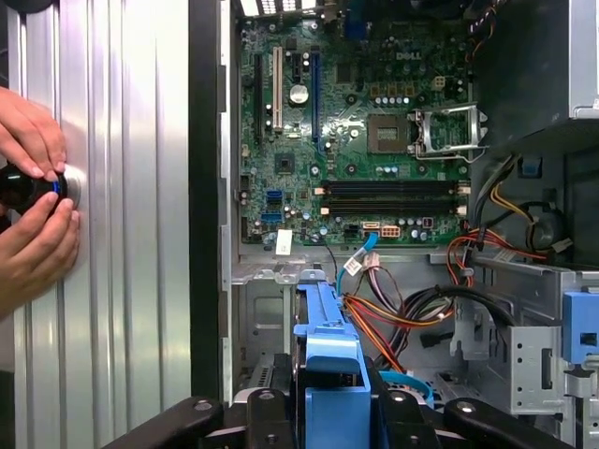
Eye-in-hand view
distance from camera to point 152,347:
42 cm
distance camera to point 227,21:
25 cm
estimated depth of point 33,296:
41 cm
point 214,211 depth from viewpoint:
24 cm
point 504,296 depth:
32 cm
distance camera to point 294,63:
39 cm
